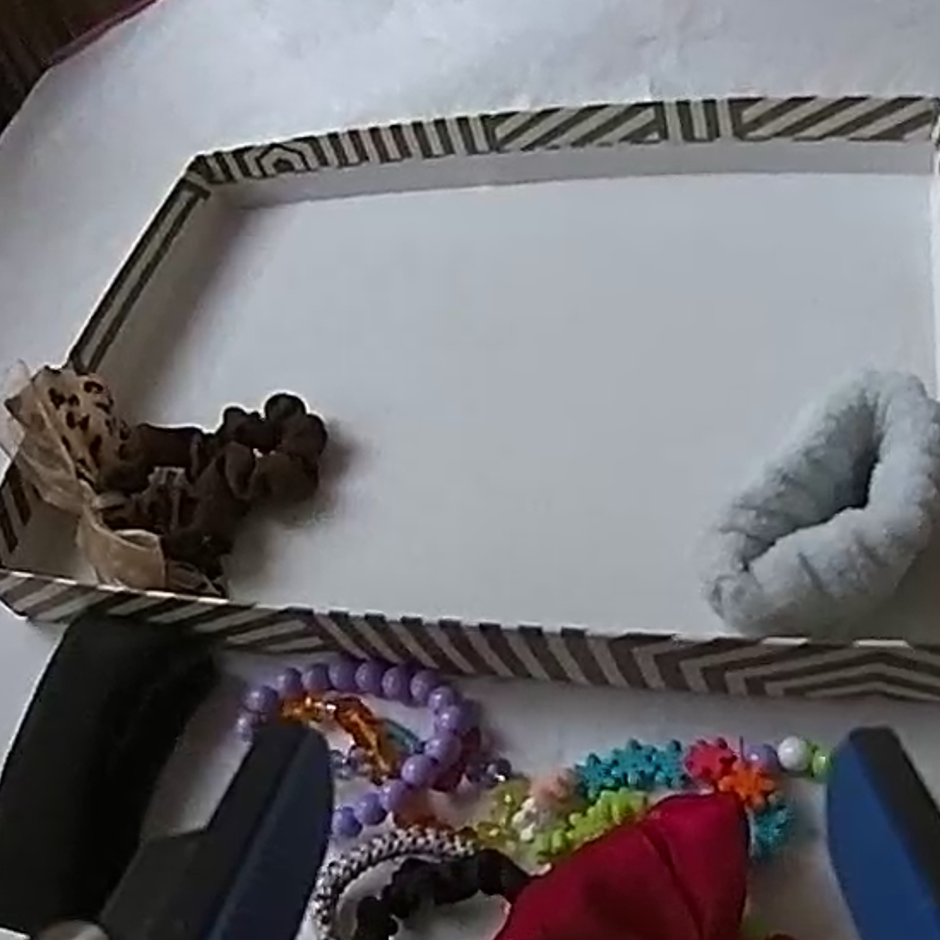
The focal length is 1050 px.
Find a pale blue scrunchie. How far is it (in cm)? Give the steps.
Position in the image: (821, 536)
Edge pixels: (772, 460), (906, 572)
Apparent size = sqrt((906 - 772)**2 + (572 - 460)**2) = 175 px
Actual size ~ 4.4 cm
Distance = focal length * actual size / apparent size = 1050 * 4.4 / 175 = 26.4 cm
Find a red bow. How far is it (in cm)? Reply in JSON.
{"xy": [630, 916], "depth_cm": 22.1}
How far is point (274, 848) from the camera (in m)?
0.10
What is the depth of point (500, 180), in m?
0.43
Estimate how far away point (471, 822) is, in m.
0.27
